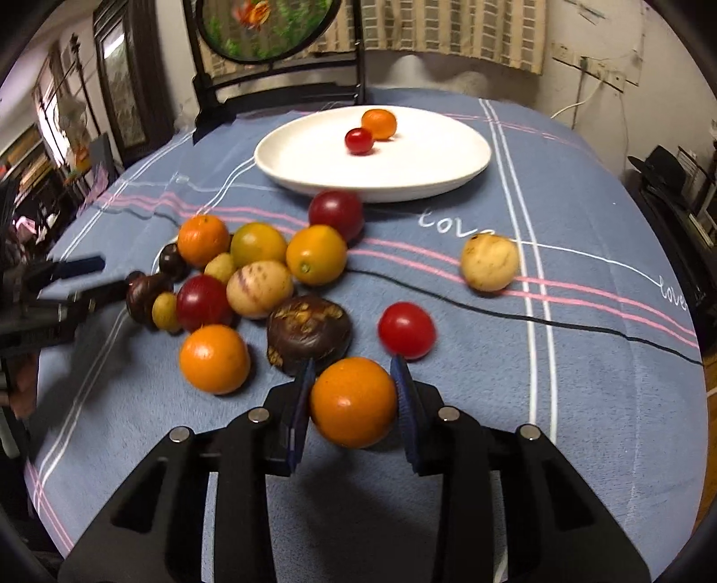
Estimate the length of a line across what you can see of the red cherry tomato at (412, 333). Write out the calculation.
Actual span ≈ 3.0 cm
Opposite edges: (380, 318), (433, 344)
Span in the image = √((433 - 380)² + (344 - 318)²) = 59 px
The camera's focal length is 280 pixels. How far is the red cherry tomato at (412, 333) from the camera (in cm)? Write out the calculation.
Distance = focal length × actual span / span in the image = 280 × 3.0 / 59 = 14.2 cm
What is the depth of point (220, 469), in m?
0.051
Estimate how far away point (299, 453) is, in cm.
7.4
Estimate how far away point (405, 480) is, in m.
0.103
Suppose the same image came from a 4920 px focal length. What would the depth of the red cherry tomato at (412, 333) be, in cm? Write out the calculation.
Distance = focal length × actual span / span in the image = 4920 × 3.0 / 59 = 250.2 cm
